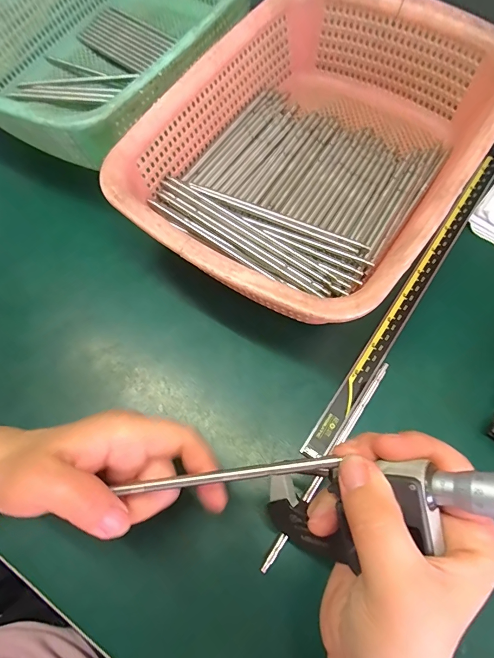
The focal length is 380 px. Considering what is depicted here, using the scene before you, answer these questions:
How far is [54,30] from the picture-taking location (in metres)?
0.433

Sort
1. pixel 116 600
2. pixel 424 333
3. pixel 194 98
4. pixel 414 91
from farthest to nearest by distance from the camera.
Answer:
pixel 414 91 → pixel 194 98 → pixel 424 333 → pixel 116 600

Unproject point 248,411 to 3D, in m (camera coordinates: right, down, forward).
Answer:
(0.001, 0.062, 0.277)

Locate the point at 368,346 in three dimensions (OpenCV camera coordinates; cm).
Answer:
(9.1, 1.4, 28.7)

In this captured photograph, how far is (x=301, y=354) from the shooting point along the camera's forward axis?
30.1 centimetres

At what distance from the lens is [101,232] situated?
34.9cm

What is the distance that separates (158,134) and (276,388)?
21.6cm

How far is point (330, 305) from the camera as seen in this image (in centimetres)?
22.7

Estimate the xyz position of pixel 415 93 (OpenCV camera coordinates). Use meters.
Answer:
(0.156, -0.218, 0.373)

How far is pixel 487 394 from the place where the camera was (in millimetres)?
262

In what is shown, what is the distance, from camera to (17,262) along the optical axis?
0.339 meters

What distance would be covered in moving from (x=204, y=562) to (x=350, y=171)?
33.0 cm

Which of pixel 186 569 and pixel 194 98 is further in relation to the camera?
pixel 194 98

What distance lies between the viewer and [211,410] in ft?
0.907

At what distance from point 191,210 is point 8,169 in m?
0.210

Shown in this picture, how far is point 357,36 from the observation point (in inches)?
14.50

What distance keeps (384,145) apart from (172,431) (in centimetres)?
31.8

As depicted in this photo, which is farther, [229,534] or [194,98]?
[194,98]

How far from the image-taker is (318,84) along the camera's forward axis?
0.401 meters

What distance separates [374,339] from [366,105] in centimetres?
24.8

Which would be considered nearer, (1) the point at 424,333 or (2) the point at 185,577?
(2) the point at 185,577

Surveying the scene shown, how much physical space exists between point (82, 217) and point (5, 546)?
0.271 metres

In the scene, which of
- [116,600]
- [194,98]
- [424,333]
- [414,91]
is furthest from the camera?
[414,91]
